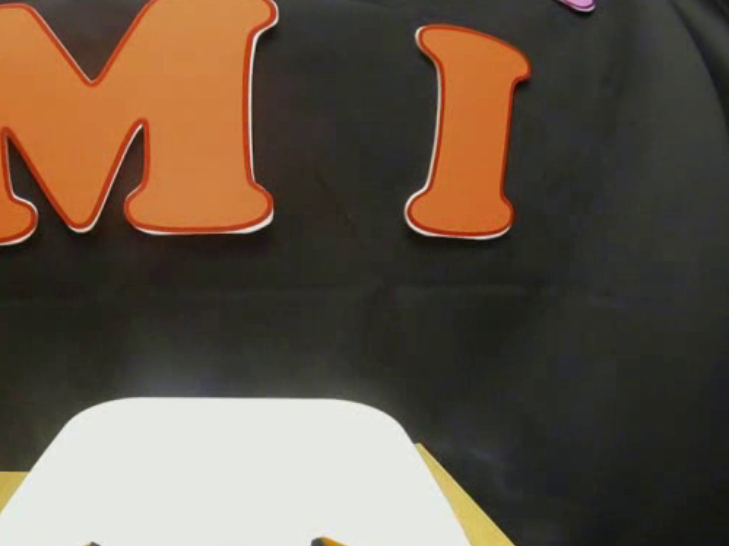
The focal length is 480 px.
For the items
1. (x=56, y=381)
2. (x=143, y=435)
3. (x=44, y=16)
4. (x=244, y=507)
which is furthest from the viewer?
(x=56, y=381)

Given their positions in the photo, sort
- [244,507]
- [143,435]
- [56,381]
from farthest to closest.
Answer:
[56,381]
[143,435]
[244,507]

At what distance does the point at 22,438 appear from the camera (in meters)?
0.45

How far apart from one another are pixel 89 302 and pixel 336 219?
0.28m

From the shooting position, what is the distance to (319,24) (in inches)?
16.33

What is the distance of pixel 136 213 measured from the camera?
40.8cm

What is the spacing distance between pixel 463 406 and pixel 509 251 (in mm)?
267

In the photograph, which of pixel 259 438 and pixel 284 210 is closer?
pixel 259 438

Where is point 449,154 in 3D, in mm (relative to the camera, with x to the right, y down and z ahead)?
(104, -152, 513)

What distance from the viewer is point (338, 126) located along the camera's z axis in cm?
45.9

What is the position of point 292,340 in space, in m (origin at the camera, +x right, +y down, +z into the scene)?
(-0.081, 0.088, 0.527)

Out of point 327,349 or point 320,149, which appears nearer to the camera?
point 320,149

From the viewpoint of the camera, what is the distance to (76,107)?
349 mm

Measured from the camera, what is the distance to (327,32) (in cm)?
42.1

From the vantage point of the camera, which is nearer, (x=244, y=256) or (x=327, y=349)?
(x=244, y=256)

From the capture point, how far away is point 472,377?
0.65 m

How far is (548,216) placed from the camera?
591 mm

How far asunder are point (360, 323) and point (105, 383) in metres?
0.31

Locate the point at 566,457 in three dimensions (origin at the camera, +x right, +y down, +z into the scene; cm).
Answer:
(36.0, 30.7, 67.2)

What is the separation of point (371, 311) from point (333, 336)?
56mm

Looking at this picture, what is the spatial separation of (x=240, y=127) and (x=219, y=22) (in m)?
0.13

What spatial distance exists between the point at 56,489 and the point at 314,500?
118 mm

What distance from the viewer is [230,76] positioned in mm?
397
